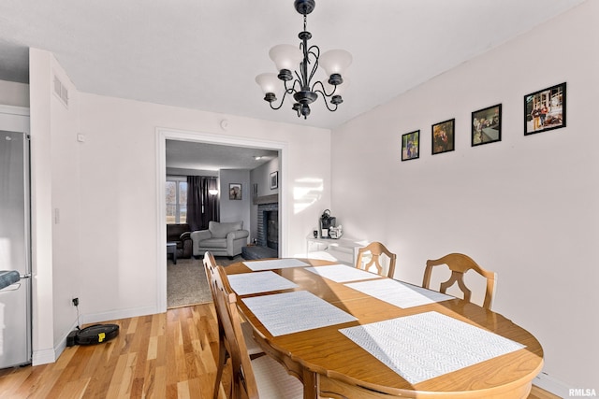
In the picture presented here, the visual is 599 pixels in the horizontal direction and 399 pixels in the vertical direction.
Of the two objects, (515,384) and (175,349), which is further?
(175,349)

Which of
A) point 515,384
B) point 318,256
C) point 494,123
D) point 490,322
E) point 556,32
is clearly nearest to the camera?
point 515,384

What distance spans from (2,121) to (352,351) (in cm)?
303

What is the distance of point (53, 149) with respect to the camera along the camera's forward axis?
7.63 feet

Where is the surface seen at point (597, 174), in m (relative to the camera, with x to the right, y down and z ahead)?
(1.68, -0.14, 1.65)

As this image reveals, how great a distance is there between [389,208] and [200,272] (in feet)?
11.6

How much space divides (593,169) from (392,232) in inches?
67.8

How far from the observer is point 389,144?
3266mm

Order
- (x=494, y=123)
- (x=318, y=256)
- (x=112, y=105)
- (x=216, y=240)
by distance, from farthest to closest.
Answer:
(x=216, y=240) > (x=318, y=256) > (x=112, y=105) > (x=494, y=123)

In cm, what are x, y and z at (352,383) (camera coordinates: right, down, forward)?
(14, 48, 76)

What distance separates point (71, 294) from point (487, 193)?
3.71 m

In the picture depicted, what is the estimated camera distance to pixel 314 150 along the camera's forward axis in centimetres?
432

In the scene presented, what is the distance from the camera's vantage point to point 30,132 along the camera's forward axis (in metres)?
2.22

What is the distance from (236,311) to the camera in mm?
1023

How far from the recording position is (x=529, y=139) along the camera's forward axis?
77.9 inches

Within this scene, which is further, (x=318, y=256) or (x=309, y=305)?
(x=318, y=256)

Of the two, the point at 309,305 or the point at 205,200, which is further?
the point at 205,200

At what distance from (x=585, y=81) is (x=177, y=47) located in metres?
2.68

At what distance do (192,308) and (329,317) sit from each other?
275 centimetres

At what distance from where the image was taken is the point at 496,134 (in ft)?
7.14

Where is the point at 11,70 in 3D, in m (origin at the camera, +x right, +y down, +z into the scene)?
(-2.51, -1.13, 2.55)

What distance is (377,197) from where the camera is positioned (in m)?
3.42

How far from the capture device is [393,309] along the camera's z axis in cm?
127
